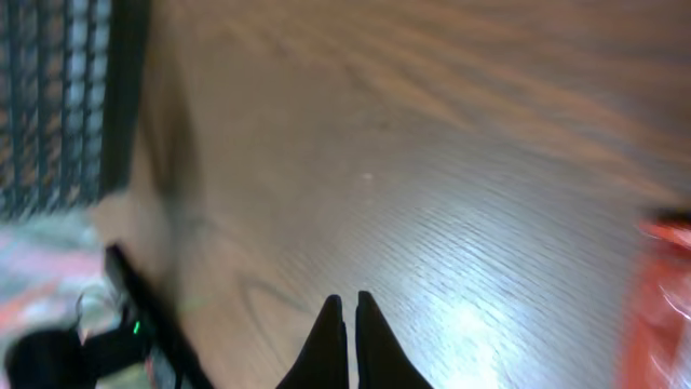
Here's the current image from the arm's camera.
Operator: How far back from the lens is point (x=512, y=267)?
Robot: Roughly 18.3 cm.
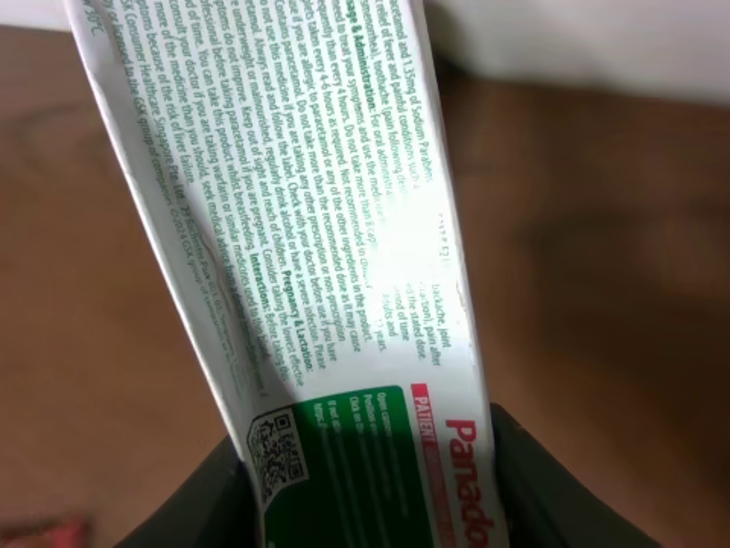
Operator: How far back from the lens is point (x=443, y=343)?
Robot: Roughly 7.7 cm.
